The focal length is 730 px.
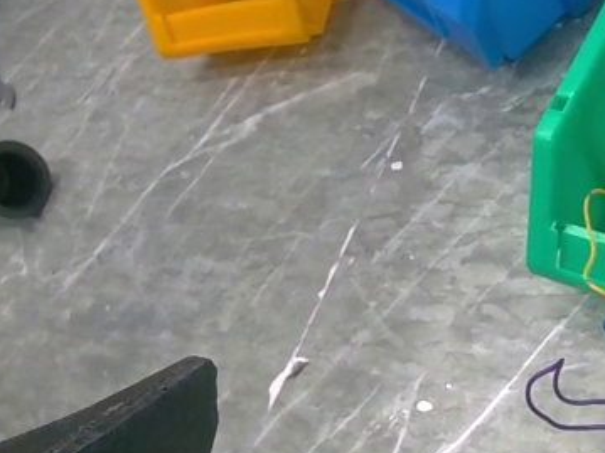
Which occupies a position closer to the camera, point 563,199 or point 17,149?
point 563,199

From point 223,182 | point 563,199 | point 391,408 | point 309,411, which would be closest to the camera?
point 563,199

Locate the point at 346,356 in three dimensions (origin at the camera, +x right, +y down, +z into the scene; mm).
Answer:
(23, 68, 383)

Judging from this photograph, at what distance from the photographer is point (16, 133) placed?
2.084 ft

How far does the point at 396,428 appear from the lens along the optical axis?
349 mm

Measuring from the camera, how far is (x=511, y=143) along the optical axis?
386 mm

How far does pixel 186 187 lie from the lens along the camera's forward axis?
1.657ft

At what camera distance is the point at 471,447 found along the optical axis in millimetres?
325

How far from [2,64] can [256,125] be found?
304mm

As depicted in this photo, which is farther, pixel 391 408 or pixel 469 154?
pixel 469 154

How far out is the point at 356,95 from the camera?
46.2 centimetres

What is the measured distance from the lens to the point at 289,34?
47.1 centimetres

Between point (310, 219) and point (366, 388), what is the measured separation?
4.46 inches

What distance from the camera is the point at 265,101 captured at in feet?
1.646

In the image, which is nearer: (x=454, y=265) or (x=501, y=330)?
(x=501, y=330)

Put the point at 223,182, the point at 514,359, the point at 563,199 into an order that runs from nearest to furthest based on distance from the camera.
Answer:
the point at 563,199 < the point at 514,359 < the point at 223,182

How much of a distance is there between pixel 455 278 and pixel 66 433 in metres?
0.285

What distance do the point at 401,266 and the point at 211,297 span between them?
0.124 metres

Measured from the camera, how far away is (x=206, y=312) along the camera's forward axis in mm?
447

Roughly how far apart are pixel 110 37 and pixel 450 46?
0.305 metres

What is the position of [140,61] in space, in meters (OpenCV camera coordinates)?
(-0.117, -0.123, 0.592)

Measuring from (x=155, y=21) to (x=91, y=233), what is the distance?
0.149 meters

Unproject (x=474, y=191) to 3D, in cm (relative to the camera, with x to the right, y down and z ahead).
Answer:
(9.2, -1.9, 38.6)
